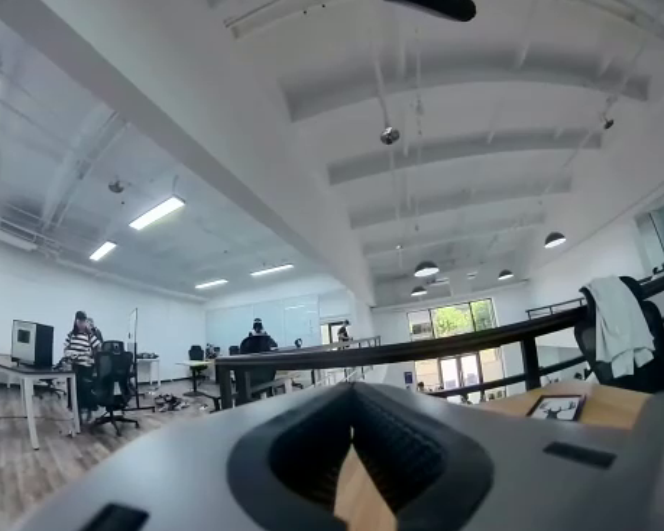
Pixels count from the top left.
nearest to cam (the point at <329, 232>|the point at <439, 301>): The point at <329, 232>.
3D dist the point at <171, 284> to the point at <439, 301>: 813 centimeters.
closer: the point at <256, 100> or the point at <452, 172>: The point at <256, 100>.
